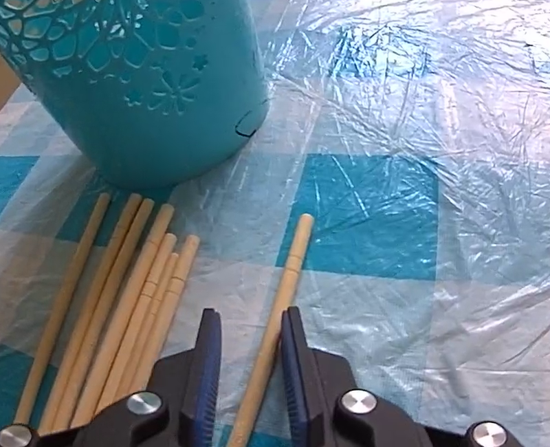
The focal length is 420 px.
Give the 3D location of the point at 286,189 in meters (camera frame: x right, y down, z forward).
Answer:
(0.005, -0.013, 0.167)

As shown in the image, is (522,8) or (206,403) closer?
(206,403)

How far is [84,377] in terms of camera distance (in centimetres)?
13.2

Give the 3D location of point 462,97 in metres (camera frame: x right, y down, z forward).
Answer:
(0.087, -0.058, 0.176)

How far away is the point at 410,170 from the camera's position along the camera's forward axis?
0.16 m

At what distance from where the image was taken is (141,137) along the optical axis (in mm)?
159

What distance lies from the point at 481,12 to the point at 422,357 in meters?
0.22

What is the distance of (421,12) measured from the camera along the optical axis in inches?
8.93

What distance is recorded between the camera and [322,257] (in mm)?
144

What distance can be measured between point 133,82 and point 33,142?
149 mm

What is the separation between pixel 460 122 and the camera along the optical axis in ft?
0.55

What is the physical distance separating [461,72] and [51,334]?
0.22 m

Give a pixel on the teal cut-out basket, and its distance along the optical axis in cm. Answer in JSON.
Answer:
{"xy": [109, 28], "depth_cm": 11.9}

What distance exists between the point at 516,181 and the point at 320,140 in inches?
3.31

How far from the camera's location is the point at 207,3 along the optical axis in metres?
0.13

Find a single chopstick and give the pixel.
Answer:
[278,317]

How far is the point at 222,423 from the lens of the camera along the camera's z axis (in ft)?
0.38

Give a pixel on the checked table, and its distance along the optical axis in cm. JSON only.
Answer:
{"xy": [494, 200], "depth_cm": 14.0}

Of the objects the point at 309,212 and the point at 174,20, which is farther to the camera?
the point at 309,212

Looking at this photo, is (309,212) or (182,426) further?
(309,212)
